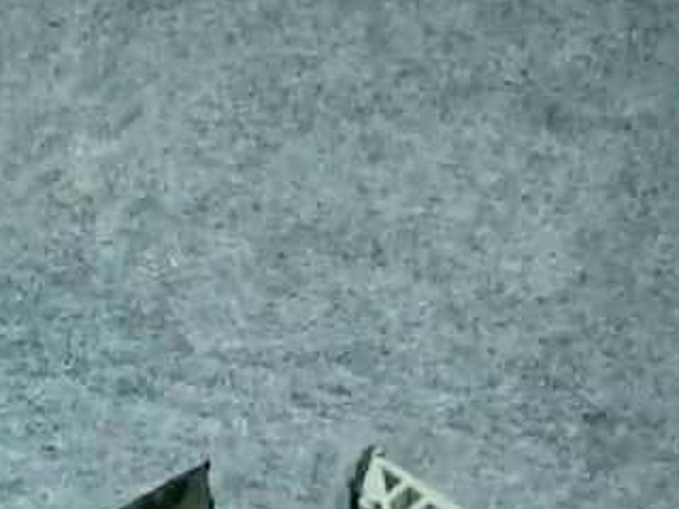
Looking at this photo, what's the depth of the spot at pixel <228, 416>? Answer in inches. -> 7.4in
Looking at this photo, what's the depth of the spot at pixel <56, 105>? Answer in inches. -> 7.9in
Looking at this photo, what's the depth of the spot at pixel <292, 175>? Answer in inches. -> 7.9in
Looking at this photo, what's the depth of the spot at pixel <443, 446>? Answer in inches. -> 7.5in
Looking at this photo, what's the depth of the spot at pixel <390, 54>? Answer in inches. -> 8.3in
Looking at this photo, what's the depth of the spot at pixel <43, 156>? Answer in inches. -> 7.8in
